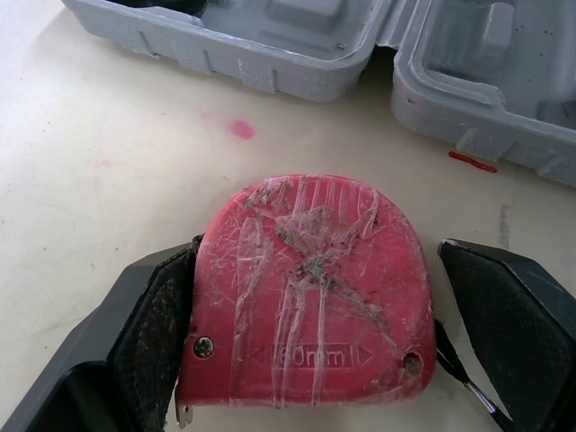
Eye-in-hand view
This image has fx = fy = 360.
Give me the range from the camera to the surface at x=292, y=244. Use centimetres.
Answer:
8.6
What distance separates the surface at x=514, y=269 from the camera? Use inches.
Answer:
2.8
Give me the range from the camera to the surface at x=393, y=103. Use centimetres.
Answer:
10.8
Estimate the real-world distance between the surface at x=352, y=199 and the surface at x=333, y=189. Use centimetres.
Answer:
0.6
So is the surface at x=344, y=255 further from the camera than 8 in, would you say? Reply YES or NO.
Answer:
NO
